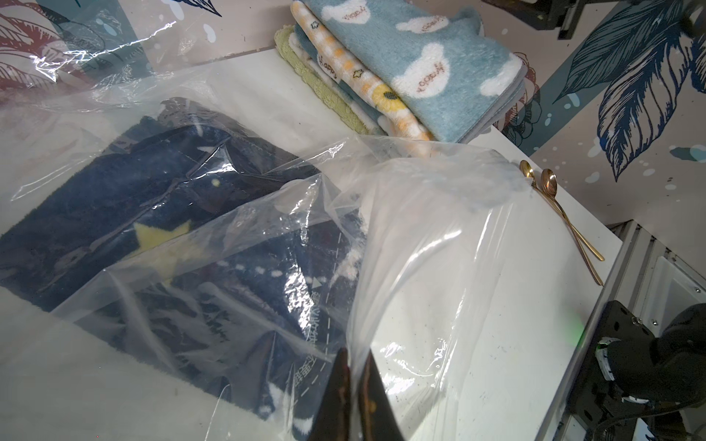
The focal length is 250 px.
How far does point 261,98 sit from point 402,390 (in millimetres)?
442

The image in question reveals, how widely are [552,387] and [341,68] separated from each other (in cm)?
49.8

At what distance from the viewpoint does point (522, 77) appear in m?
0.332

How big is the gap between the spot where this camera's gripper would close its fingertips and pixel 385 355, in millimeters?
207

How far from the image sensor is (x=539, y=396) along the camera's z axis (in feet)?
1.002

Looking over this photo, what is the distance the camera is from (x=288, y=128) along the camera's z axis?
39.8cm

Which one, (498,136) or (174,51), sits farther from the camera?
(498,136)

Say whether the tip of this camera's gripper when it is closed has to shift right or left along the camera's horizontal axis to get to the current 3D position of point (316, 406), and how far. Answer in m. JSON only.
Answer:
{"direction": "left", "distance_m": 0.032}

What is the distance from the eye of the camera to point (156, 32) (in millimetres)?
393

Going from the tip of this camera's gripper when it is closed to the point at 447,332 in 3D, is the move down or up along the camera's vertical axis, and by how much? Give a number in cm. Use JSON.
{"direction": "down", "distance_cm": 8.0}

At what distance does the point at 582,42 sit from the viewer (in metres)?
0.445

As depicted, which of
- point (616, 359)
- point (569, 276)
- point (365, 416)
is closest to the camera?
point (365, 416)

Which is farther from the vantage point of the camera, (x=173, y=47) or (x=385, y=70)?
(x=173, y=47)

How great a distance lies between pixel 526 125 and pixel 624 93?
6.19 inches

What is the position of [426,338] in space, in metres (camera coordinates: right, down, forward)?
(0.088, 0.135, 0.291)

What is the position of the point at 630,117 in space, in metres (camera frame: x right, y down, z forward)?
(0.503, -0.166, 0.444)

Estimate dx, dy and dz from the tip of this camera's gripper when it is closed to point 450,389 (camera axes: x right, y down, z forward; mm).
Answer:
(113, 134, 186)

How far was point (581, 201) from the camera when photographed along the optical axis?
559 millimetres

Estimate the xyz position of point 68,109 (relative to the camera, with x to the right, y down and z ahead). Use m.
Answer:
(-0.379, -0.134, 0.330)

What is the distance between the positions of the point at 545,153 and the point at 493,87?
1.165 feet

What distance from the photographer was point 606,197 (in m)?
0.523

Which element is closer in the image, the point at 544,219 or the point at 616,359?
the point at 616,359

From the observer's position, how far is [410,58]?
32.7cm

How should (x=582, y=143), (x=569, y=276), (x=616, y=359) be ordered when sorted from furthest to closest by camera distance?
1. (x=582, y=143)
2. (x=569, y=276)
3. (x=616, y=359)

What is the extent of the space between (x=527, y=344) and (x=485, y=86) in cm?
32.8

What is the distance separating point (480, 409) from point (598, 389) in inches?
6.59

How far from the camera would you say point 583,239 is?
444 millimetres
